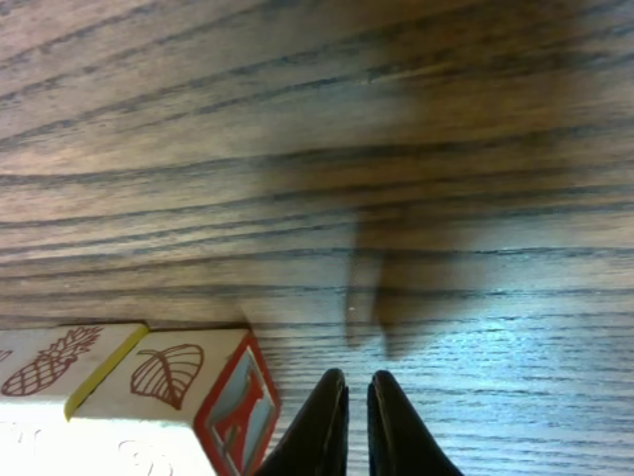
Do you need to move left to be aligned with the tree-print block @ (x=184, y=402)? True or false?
true
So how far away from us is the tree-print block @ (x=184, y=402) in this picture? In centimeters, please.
9 cm
